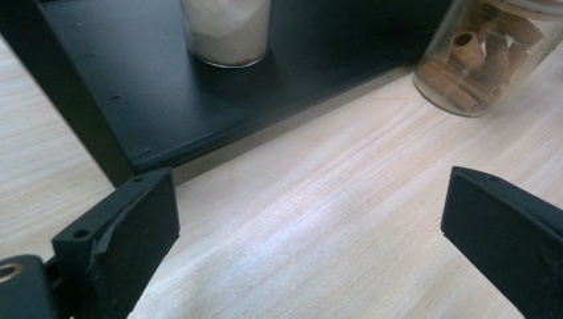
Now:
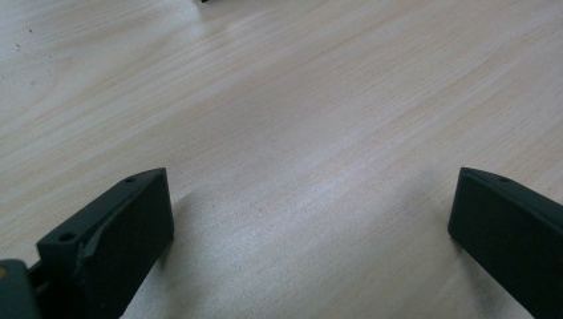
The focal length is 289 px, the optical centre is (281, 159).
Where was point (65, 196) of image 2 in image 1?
out of view
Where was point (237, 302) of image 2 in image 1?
out of view
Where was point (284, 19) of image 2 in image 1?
[219, 226]
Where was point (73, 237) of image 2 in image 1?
on the gripper
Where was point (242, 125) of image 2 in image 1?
out of view
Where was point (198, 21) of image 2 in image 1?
hidden
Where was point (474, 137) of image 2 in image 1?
out of view
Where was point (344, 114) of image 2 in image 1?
out of view
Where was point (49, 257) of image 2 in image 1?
on the gripper
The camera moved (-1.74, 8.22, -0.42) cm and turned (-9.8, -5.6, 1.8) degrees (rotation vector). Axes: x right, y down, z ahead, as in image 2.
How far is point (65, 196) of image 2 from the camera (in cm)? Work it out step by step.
In image 1: out of view, so can't triangulate
Depth: about 10.8 cm
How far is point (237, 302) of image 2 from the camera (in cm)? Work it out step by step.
In image 1: out of view, so can't triangulate
Depth: about 9.2 cm
